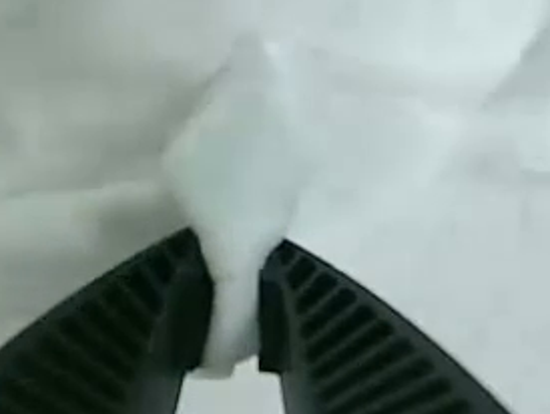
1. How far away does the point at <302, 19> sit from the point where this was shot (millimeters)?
About 174 millimeters
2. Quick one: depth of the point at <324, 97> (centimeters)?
About 17.3 centimeters
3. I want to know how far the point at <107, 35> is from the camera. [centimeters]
About 17.0 centimeters
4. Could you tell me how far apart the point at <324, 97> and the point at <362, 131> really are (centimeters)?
About 1.0 centimeters
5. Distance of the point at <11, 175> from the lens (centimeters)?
About 16.7 centimeters
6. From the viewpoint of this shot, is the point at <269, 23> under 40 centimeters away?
Yes
